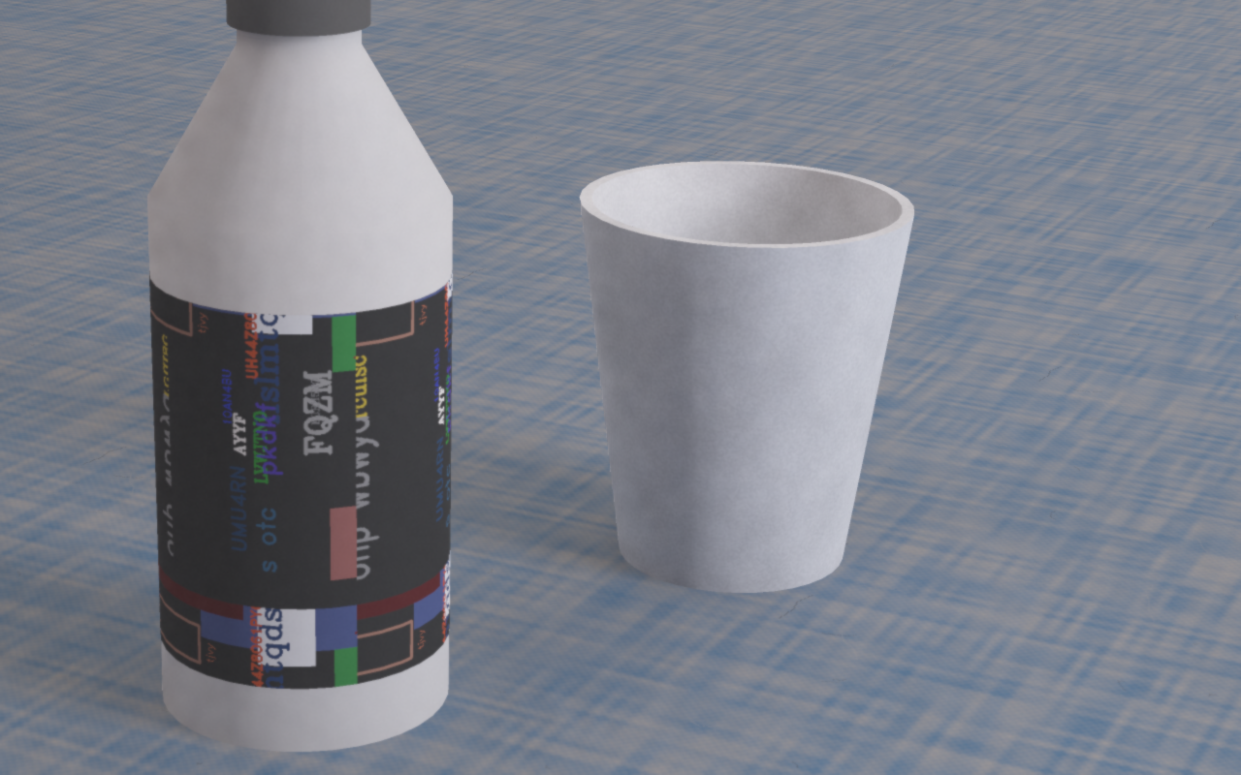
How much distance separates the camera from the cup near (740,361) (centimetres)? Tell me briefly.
I'd say 62.2 centimetres.
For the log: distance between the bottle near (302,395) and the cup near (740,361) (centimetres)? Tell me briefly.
About 12.8 centimetres, straight-line.
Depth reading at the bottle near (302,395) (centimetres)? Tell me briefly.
The camera is 53.6 centimetres from the bottle near (302,395).
